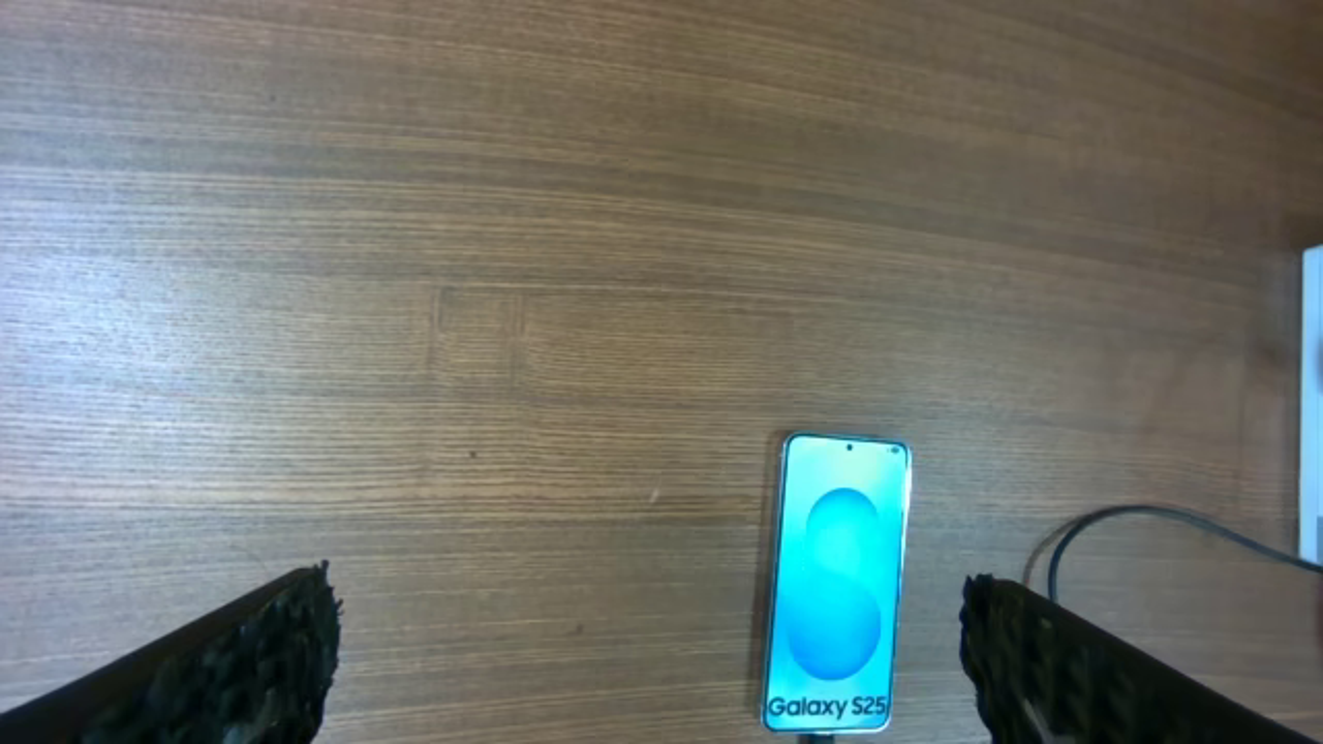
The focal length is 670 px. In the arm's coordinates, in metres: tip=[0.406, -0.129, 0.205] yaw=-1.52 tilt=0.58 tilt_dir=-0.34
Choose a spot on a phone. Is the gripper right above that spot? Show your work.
Phone: at (842, 505)
Going straight down, the gripper lands at: (544, 482)
Offset right in the picture ≈ 0.148 m
Offset up in the picture ≈ -0.013 m
Picture right, in the arm's axes = (cos(yaw), sin(yaw)) = (cos(-1.52), sin(-1.52)) = (0.051, -0.999)
Picture up, in the arm's axes = (-sin(yaw), cos(yaw)) = (0.999, 0.051)
Move = offset right × picture right + offset up × picture up = 0.148 × (0.051, -0.999) + (-0.013) × (0.999, 0.051) = (-0.005, -0.149) m
Target = tip + move = (0.406, -0.129) + (-0.005, -0.149) = (0.401, -0.278) m
Distance to move = √((-0.005)² + (-0.149)²) = 0.149 m
Lined up (within 0.02 m)? 0.149 ≥ 0.02, so no
